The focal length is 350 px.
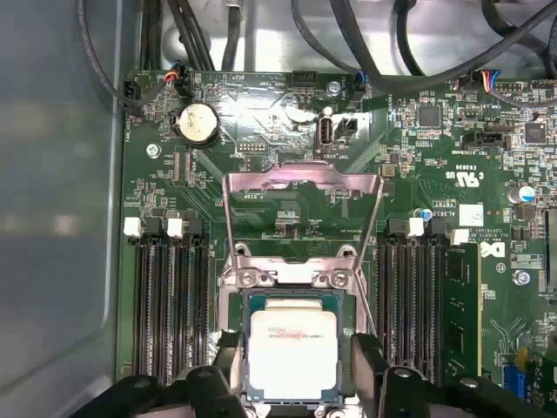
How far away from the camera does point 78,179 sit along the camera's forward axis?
0.15 metres

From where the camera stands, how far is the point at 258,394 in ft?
0.56

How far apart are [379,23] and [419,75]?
0.134ft

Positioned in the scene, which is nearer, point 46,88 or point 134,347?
point 46,88

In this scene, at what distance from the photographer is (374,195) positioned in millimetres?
184

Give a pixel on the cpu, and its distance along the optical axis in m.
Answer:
[293, 353], 0.171 m

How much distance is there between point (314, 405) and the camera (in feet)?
0.57

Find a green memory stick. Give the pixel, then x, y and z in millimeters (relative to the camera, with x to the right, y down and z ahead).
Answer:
(461, 305), at (86, 42, 159)

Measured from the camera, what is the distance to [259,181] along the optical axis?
0.18m

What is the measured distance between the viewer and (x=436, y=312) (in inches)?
7.01

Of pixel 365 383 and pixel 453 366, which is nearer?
pixel 365 383

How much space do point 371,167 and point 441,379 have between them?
11.5 cm

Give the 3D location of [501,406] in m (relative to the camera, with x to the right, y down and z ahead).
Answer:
(0.060, 0.051, 0.091)

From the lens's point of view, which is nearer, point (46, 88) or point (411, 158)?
point (46, 88)

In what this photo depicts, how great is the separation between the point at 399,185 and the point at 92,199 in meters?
0.15

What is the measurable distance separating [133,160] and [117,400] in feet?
0.40

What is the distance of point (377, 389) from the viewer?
0.350 ft

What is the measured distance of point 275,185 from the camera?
0.18m

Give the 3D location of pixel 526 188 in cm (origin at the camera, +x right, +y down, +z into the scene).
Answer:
(12.8, -1.3, 17.6)
